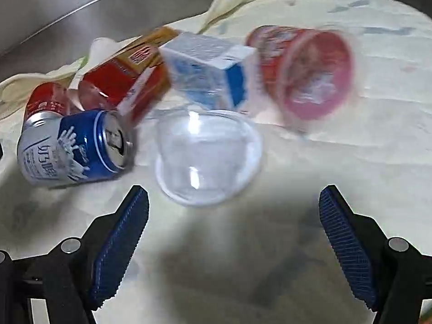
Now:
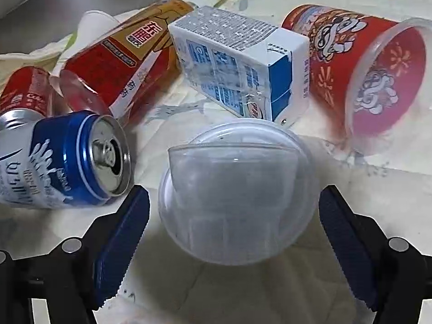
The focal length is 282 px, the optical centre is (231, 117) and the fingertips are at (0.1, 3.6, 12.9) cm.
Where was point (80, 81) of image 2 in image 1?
[94, 89]
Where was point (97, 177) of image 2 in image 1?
[109, 154]
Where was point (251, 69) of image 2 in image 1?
[214, 73]
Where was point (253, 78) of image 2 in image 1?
[216, 80]
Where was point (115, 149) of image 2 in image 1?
[120, 136]
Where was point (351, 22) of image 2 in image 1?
[288, 34]
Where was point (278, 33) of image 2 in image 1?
[235, 47]
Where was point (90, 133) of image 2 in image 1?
[103, 122]
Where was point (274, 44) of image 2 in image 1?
[230, 55]
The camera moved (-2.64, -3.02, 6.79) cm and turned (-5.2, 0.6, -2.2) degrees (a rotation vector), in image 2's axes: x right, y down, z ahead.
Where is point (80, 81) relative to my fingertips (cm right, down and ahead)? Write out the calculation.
Same point in image 1: (94, 89)
Lens distortion: significant, but it mostly cancels in the depth
Without the rotation = (94, 89) rotated by (5.2, -0.6, 2.2) degrees = (90, 57)
Shift in y = 57 - 81 = -24 px
Pixels from centre = 57 - 117 = -60 px
Depth = (focal length × move down - pixels from centre × move ahead) / shift = (282 × (-3.02) - (-60) × 6.79) / (-24) = (-851.64 - (-407.4)) / (-24) = -444.24 / (-24) = 18.5 cm
Right of the camera ≈ -11.1 cm
Down from the camera ≈ -2.6 cm
Offset = (right, down, depth) - fingertips = (-11.1, -2.6, 18.5) - (0.1, 3.6, 12.9) = (-11.2, -6.2, 5.6) cm
Between the fingers? no
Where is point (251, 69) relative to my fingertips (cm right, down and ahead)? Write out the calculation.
Same point in image 1: (214, 73)
Lens distortion: small
Without the rotation = (214, 73) rotated by (5.2, -0.6, 2.2) degrees = (213, 46)
Shift in x = 213 - 251 = -38 px
Pixels from centre = 213 - 231 = -18 px
Depth = (focal length × move right - pixels from centre × move ahead) / shift = (282 × (-2.64) - (-18) × 6.79) / (-38) = (-744.48 - (-122.22)) / (-38) = -622.26 / (-38) = 16.4 cm
Right of the camera = (x - centre x) × depth / focal length = (251 - 231) × 16.4 / 282 = 1.2 cm
Down from the camera = (y - centre y) × depth / focal length = (69 - 117) × 16.4 / 282 = -2.8 cm
Offset = (right, down, depth) - fingertips = (1.2, -2.8, 16.4) - (0.1, 3.6, 12.9) = (1.1, -6.4, 3.5) cm
Between the fingers? no
